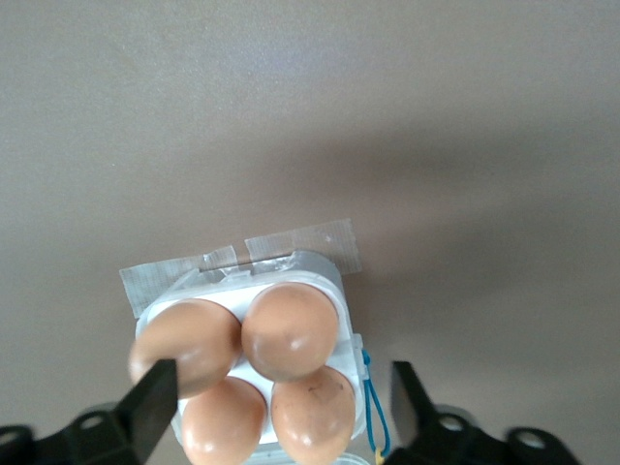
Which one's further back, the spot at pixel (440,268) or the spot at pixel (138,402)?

spot at pixel (440,268)

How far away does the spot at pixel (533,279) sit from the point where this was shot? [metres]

0.195

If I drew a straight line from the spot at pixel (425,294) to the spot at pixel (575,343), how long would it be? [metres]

0.090

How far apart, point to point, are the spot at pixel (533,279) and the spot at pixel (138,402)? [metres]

0.190

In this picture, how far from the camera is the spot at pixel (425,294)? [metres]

0.200

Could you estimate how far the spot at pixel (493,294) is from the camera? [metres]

0.198

